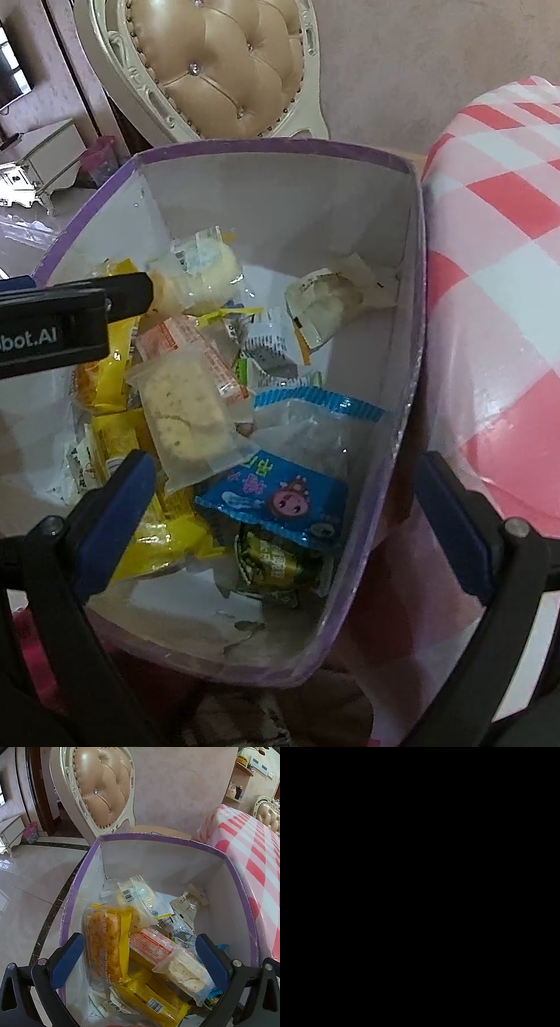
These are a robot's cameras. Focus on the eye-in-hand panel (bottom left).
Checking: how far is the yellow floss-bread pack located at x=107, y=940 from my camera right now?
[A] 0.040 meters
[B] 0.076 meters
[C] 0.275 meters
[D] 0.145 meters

D

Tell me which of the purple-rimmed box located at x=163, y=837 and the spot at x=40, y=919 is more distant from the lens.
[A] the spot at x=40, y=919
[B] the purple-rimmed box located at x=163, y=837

A

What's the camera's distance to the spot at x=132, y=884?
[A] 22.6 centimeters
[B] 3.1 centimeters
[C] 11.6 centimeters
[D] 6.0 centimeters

A

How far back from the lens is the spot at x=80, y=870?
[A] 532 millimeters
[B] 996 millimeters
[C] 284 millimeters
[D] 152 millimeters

D

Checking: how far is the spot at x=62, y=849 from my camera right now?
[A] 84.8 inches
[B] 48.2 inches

B

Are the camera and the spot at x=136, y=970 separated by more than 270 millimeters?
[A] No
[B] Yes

A

